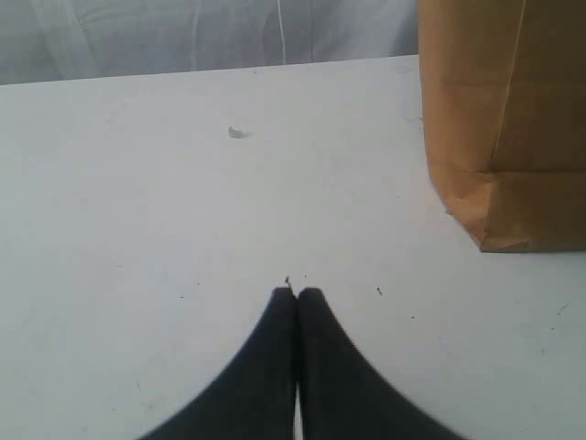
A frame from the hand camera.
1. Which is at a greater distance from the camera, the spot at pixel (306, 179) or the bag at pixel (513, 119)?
Probably the spot at pixel (306, 179).
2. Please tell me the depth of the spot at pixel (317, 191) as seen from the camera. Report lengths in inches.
The spot at pixel (317, 191) sits about 17.2 in away.
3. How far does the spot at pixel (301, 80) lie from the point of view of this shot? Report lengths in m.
About 0.692 m.
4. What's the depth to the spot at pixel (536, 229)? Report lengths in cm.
Approximately 34.3 cm.
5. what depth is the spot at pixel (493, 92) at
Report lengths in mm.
I'd say 305 mm.
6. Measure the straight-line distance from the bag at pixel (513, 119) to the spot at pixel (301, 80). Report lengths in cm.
roughly 42.5 cm
